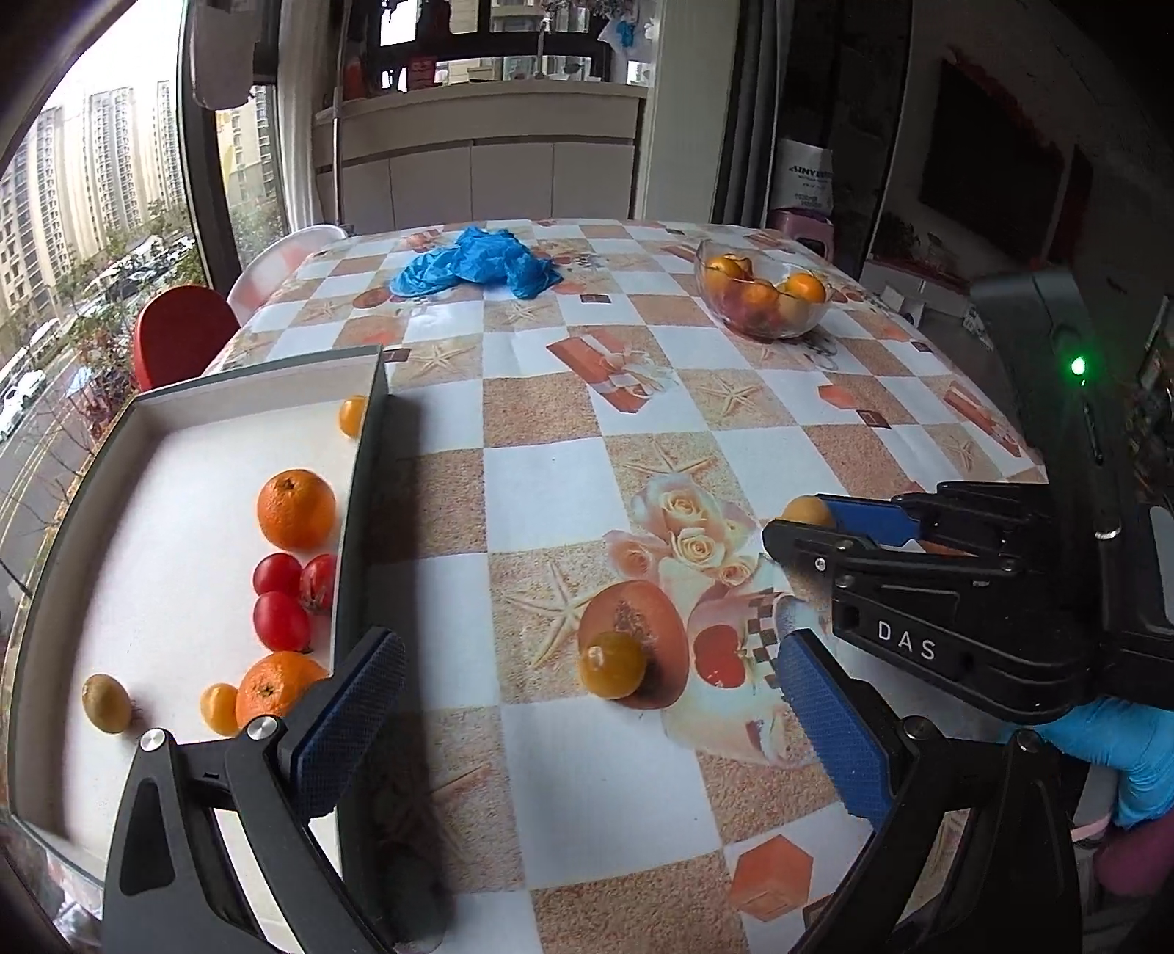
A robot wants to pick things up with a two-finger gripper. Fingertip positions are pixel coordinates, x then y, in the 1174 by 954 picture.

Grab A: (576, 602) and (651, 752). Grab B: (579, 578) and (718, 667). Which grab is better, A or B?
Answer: A

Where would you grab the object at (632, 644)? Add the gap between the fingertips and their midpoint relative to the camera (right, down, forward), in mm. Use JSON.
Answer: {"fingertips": [[549, 658], [671, 690]], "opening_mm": 44, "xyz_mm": [6, 60, 149]}

